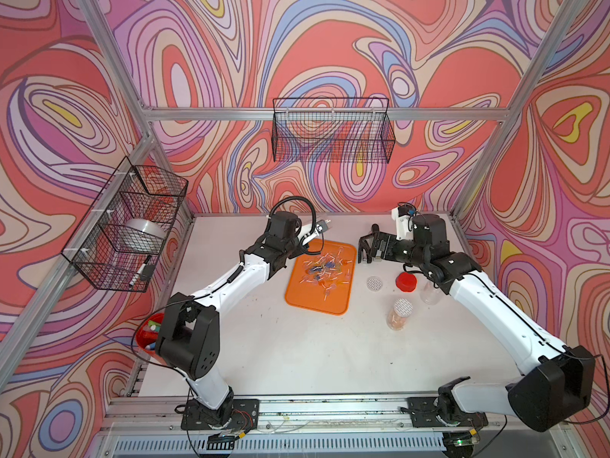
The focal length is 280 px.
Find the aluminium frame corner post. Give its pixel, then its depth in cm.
(487, 154), 102.1 cm
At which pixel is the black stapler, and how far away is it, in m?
(362, 257), 1.058 m
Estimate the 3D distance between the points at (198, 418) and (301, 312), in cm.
40.7
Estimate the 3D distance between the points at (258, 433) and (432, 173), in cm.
106.6
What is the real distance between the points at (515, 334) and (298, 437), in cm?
57.3
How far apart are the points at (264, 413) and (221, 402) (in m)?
0.183
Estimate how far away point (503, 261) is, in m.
0.974
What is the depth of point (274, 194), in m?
1.186
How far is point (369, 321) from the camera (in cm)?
91.6
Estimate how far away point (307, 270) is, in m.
1.028
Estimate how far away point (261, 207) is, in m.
1.238
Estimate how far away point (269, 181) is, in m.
1.138
